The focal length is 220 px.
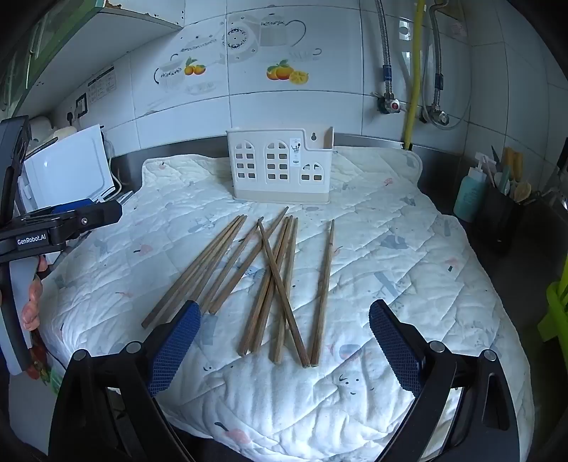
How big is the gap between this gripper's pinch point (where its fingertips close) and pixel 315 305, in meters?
0.10

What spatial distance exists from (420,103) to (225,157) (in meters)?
0.52

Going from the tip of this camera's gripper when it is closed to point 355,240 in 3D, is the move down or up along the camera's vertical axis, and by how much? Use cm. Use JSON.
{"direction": "up", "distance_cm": 3.9}

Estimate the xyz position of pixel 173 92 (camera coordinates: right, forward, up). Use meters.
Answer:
(-0.304, 0.443, 0.411)

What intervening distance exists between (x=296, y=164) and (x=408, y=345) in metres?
0.35

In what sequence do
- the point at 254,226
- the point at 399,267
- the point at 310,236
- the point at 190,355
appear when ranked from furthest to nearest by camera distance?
1. the point at 254,226
2. the point at 310,236
3. the point at 399,267
4. the point at 190,355

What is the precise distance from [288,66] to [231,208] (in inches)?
14.52

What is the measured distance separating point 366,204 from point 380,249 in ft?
0.48

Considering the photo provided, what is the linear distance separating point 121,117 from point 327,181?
0.69 meters

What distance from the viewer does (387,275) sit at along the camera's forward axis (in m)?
0.24

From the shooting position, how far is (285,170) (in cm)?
37.6

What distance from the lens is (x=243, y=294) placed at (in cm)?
23.5

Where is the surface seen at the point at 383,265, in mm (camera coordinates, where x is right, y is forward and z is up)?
(129, 260, -31)

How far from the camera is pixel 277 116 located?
0.48m

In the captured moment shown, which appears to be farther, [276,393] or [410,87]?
[410,87]

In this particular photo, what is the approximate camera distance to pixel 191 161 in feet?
1.73

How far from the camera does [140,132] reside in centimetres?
51.6

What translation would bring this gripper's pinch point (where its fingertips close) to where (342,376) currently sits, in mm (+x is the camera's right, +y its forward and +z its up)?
(48, 24, -77)

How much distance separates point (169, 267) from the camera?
272 millimetres

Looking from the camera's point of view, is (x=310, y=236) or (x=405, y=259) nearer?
(x=405, y=259)

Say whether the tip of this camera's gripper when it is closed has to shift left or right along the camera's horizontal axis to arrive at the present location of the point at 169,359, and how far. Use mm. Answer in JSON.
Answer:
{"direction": "left", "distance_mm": 47}

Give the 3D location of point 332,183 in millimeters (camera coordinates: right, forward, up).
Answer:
(115, 487, 134)

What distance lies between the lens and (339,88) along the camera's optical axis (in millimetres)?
413

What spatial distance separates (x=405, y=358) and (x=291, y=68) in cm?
56.3

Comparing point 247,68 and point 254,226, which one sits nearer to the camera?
point 254,226

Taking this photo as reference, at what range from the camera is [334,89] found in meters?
0.42

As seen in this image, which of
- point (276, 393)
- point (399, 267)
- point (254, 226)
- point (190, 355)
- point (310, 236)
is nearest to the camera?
point (276, 393)
